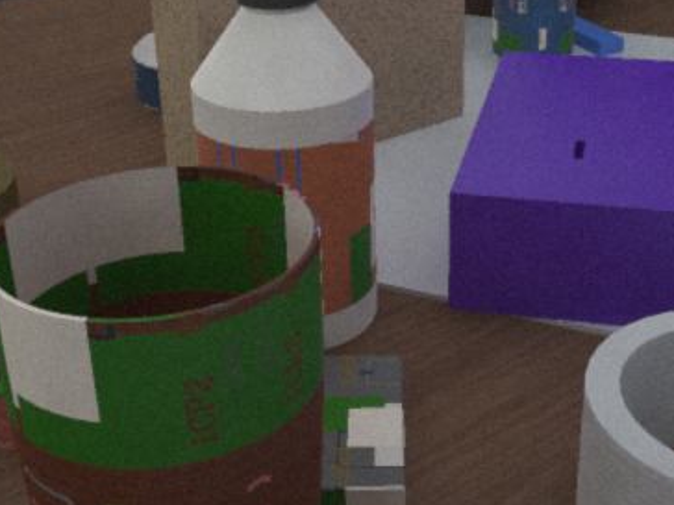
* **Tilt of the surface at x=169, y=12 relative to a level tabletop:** 90°
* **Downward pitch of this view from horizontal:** 29°
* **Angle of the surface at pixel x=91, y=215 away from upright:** 0°
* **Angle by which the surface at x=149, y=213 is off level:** 90°
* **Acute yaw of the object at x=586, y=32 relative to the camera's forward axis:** 22°
